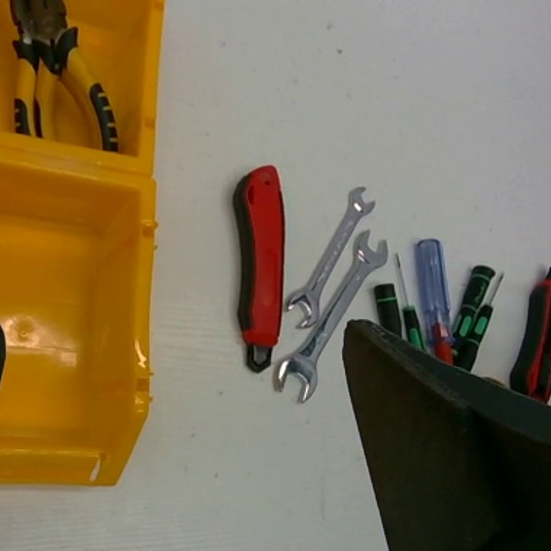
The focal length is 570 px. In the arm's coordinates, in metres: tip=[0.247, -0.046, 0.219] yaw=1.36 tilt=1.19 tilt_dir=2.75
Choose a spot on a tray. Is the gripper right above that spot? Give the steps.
Tray: at (45, 348)
Going straight down, the gripper lands at: (37, 384)
Error right in the image ~ 0.003 m
Error up in the image ~ 0.022 m
Image right, in the arm's axes = (cos(yaw), sin(yaw)) = (cos(1.36), sin(1.36)) = (0.209, 0.978)
Image up, in the arm's axes = (-sin(yaw), cos(yaw)) = (-0.978, 0.209)
Move = error right * image right + error up * image up = 0.003 * (0.209, 0.978) + 0.022 * (-0.978, 0.209) = (-0.021, 0.008) m
Goal = tip + move = (0.247, -0.046) + (-0.021, 0.008) = (0.226, -0.038) m
Length of the move = sqrt((-0.021)**2 + 0.008**2) = 0.022 m
Lined up (within 0.02 m)? 0.022 >= 0.02, so no
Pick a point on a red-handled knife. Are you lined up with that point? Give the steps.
Red-handled knife: at (261, 261)
Going straight down, the gripper lands at: (37, 384)
Error right in the image ~ 0.155 m
Error up in the image ~ 0.092 m
Image right, in the arm's axes = (cos(yaw), sin(yaw)) = (cos(1.36), sin(1.36)) = (0.209, 0.978)
Image up, in the arm's axes = (-sin(yaw), cos(yaw)) = (-0.978, 0.209)
Move = error right * image right + error up * image up = 0.155 * (0.209, 0.978) + 0.092 * (-0.978, 0.209) = (-0.058, 0.171) m
Goal = tip + move = (0.247, -0.046) + (-0.058, 0.171) = (0.189, 0.125) m
Length of the move = sqrt((-0.058)**2 + 0.171**2) = 0.181 m
Lined up (within 0.02 m)? 0.181 >= 0.02, so no
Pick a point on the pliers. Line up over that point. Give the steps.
Pliers: at (52, 44)
Going straight down, the gripper lands at: (37, 384)
Error right in the image ~ -0.012 m, after correcting for the viewing angle (in raw pixels, the point is right of the landing spot)
Error up in the image ~ 0.210 m
Image right, in the arm's axes = (cos(yaw), sin(yaw)) = (cos(1.36), sin(1.36)) = (0.209, 0.978)
Image up, in the arm's axes = (-sin(yaw), cos(yaw)) = (-0.978, 0.209)
Move = error right * image right + error up * image up = -0.012 * (0.209, 0.978) + 0.210 * (-0.978, 0.209) = (-0.208, 0.032) m
Goal = tip + move = (0.247, -0.046) + (-0.208, 0.032) = (0.039, -0.014) m
Length of the move = sqrt((-0.208)**2 + 0.032**2) = 0.210 m
Lined up to begin with (within 0.02 m)? 0.210 >= 0.02, so no
